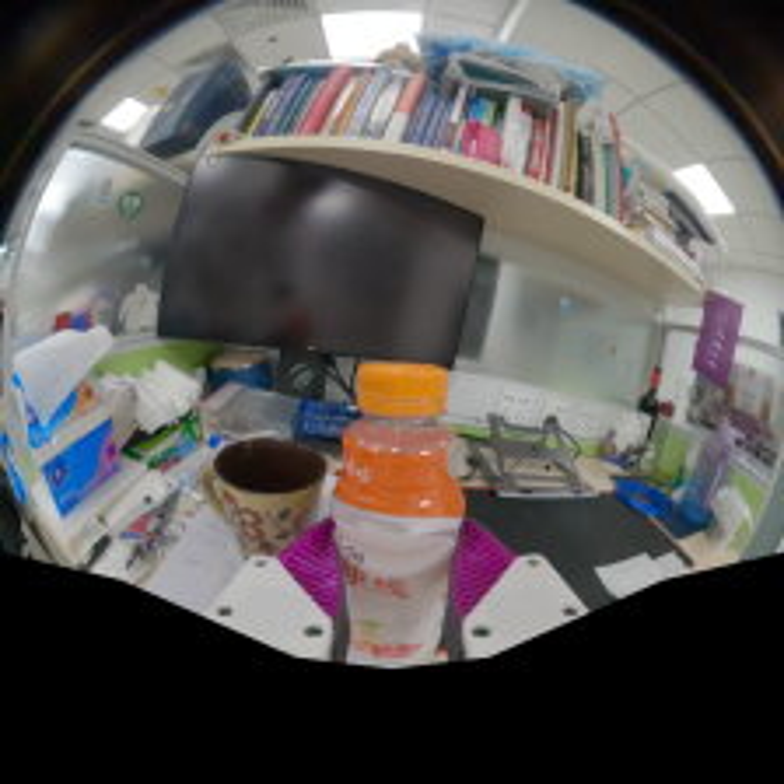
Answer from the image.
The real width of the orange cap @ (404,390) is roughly 1.7 cm.
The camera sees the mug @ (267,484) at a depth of 25.5 cm.
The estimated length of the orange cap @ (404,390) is 3.1 cm.
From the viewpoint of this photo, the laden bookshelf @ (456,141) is 37.6 cm away.
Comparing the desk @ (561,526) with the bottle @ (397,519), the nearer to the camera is the bottle.
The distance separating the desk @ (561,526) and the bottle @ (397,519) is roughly 40.5 cm.
